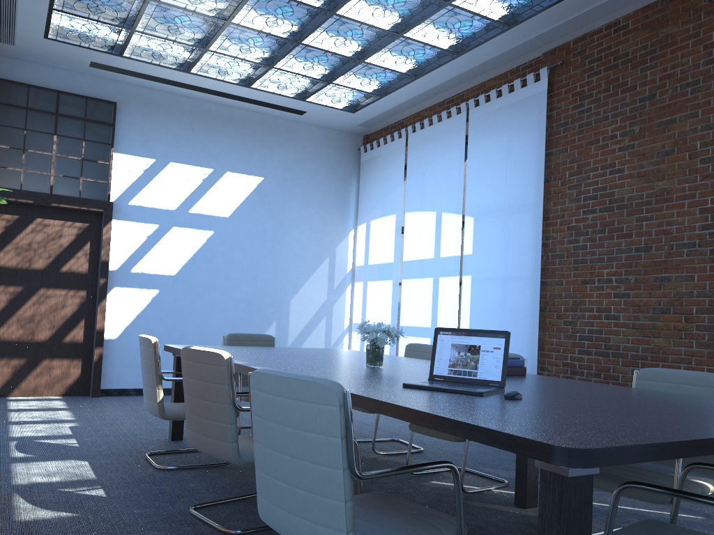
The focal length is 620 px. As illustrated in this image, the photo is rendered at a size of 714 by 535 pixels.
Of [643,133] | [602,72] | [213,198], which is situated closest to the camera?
[643,133]

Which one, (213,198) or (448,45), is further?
(213,198)

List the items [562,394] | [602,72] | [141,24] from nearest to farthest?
[562,394] → [602,72] → [141,24]

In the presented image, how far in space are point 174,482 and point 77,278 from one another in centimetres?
453

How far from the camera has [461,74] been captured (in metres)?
7.10

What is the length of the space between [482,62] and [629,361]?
3.57 m

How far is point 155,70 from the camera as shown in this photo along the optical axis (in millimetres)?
7472

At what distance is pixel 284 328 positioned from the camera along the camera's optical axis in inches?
353

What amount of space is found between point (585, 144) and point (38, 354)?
6.57 meters

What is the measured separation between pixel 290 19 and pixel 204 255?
3.49 meters

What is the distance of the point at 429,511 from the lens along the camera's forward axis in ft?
7.60

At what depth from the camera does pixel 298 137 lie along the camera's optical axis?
9.12 m

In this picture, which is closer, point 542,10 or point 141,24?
point 542,10

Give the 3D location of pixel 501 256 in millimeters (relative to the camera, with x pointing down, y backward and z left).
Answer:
(-392, -6691, -1567)

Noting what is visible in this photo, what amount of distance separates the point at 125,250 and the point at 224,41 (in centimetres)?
294

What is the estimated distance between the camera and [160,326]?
8087 millimetres

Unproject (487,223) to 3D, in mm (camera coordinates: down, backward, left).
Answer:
(-773, -6931, -1459)

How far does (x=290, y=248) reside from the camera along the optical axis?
903 centimetres

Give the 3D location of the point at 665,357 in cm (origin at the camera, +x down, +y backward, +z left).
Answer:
(53, -506, -252)

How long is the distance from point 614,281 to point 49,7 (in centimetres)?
597

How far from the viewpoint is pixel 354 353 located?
5.52 meters

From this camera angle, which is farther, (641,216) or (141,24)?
(141,24)

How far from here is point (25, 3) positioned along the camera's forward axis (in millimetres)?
5968
